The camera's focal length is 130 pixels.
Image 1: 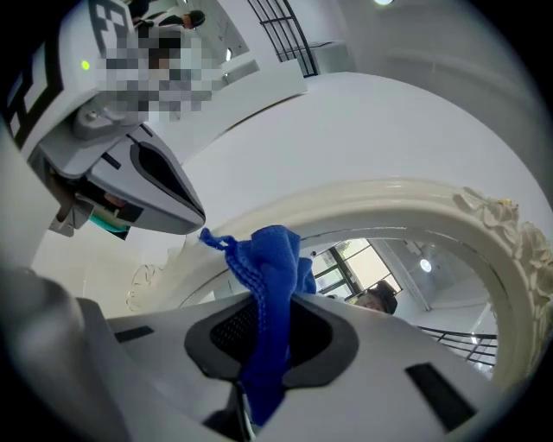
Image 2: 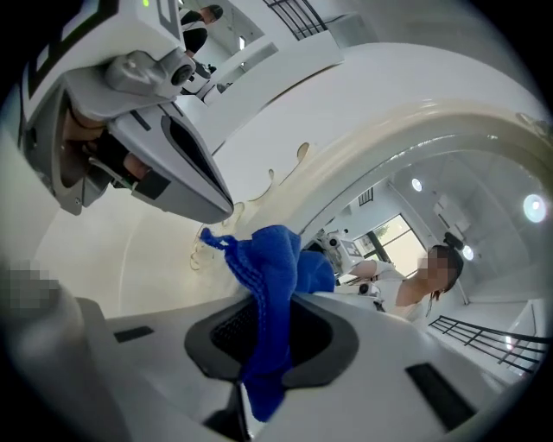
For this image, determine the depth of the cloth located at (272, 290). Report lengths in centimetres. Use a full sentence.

Measured from the camera, the cloth located at (272, 290) is 8.2 centimeters away.

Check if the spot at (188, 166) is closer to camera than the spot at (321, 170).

yes

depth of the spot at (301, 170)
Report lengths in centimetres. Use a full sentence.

The estimated depth of the spot at (301, 170) from the camera is 14.7 centimeters.

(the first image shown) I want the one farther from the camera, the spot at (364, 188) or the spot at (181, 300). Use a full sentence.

Of the spot at (364, 188) and the spot at (181, 300), the one with the larger depth is the spot at (181, 300).

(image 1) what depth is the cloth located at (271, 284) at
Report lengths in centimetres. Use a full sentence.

The cloth located at (271, 284) appears at a camera distance of 8.2 centimeters.

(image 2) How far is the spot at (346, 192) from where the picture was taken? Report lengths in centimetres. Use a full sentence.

The spot at (346, 192) is at a depth of 13.6 centimeters.

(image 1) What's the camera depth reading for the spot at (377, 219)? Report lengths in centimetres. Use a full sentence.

The distance from the camera to the spot at (377, 219) is 10.5 centimeters.

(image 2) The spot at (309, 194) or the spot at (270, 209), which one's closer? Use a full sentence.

The spot at (270, 209) and the spot at (309, 194) differ in depth, and the closer of them is the spot at (309, 194).

